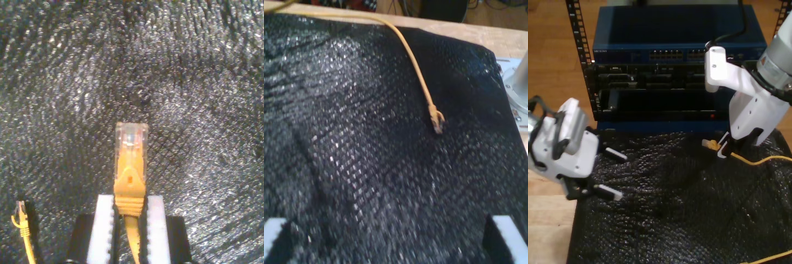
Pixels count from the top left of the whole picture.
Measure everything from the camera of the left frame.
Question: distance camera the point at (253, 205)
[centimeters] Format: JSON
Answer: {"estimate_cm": 35}

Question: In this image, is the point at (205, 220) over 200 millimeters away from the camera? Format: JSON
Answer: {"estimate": true}

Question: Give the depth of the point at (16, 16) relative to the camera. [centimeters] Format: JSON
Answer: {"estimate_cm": 37}

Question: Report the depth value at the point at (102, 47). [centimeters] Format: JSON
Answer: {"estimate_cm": 36}

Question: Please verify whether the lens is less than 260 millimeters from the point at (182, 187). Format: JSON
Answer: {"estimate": false}

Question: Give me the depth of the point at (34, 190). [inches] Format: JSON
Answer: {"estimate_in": 15}

